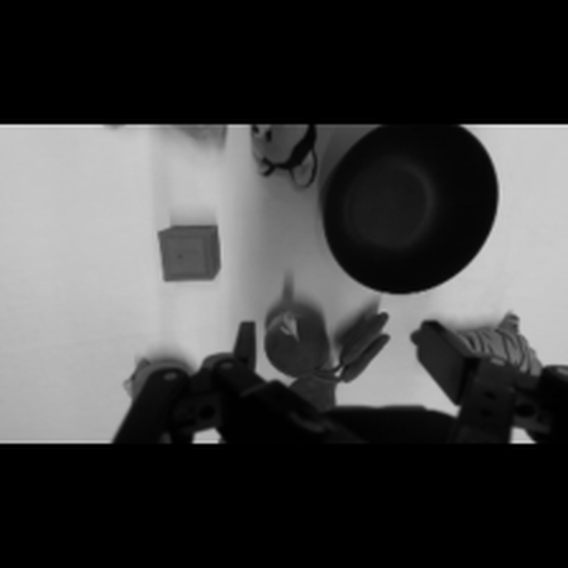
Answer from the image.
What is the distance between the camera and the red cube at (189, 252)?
33.1 centimeters
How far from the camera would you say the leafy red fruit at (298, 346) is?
34.4 centimeters
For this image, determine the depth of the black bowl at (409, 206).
36.6 centimeters
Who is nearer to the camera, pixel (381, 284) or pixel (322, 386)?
pixel (381, 284)
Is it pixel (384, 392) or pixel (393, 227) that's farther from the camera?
pixel (384, 392)
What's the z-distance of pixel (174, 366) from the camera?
41.6 centimeters
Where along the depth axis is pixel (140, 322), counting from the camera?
41.0 centimeters
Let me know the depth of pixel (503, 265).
39.2 centimeters
